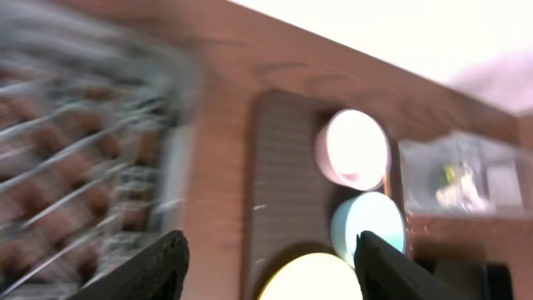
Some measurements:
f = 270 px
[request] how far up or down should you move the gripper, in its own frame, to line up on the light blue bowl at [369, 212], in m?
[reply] down: 0.193 m
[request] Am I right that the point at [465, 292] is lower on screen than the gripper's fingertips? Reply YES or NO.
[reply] YES
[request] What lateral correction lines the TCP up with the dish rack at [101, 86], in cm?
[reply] left: 17.8 cm
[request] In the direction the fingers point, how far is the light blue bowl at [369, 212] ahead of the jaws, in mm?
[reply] 256 mm
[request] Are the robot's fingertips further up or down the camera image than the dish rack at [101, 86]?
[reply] down
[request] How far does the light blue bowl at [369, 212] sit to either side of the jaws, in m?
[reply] right: 0.153 m
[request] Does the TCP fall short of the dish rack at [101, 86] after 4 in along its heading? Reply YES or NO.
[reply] YES
